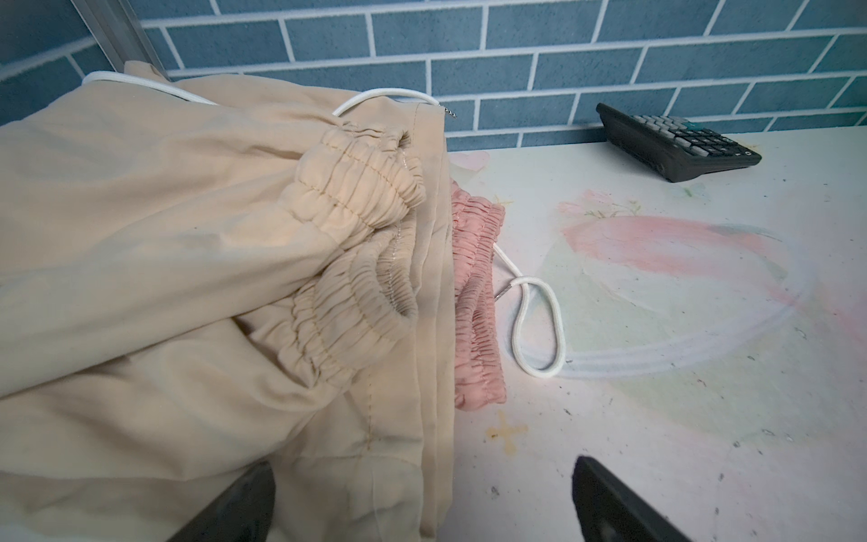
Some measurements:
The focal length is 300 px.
Tell me how far into the scene the pink shorts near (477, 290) sits, measured from the camera.
0.178 m
Determine how far the end effector tips are from the white drawstring.
0.154 m
Determine the vertical component, in the gripper camera image, of the pink shorts's offset from the gripper's pointing line.
up by 0.009 m
Is the target, the pink shorts, left or right of where the fingers are?
right
